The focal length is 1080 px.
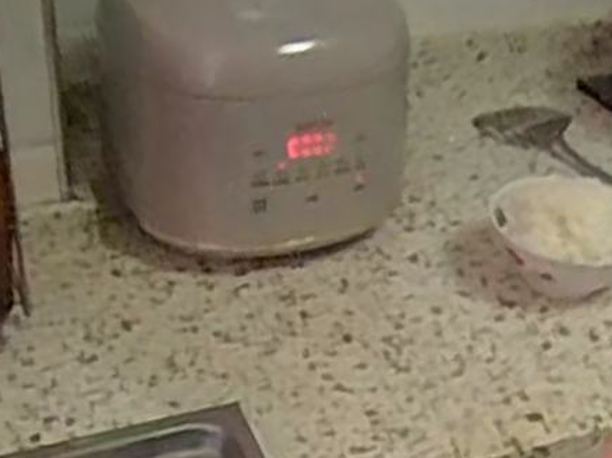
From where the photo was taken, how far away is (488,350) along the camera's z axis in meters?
0.806

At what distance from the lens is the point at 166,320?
2.689 ft

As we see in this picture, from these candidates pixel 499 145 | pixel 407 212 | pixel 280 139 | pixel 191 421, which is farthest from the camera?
pixel 499 145

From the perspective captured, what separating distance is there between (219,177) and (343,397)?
0.193 meters

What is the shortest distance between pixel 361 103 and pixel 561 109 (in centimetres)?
37.2

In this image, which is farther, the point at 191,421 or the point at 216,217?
the point at 216,217

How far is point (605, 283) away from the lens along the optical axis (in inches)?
34.38

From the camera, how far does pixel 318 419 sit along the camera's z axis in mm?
733

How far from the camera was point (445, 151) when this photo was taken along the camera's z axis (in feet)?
3.556

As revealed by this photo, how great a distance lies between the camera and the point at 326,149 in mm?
829

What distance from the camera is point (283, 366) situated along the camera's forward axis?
2.548 ft

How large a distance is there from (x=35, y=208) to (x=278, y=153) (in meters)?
0.210

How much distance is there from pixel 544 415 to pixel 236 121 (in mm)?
304

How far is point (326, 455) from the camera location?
704 millimetres

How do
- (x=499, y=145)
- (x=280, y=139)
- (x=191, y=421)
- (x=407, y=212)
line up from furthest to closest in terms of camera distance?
(x=499, y=145)
(x=407, y=212)
(x=280, y=139)
(x=191, y=421)

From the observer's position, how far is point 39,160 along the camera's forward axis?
85.7 centimetres

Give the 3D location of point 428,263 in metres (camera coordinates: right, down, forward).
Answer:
(0.103, 0.029, 0.910)

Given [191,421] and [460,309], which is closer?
[191,421]

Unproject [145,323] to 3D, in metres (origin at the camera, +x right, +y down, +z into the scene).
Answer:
(-0.121, 0.072, 0.815)

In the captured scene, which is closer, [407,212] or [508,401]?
[508,401]

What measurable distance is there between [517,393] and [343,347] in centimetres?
13.4

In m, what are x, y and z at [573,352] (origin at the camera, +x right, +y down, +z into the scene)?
(0.201, 0.093, 0.808)

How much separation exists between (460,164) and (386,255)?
0.190 meters
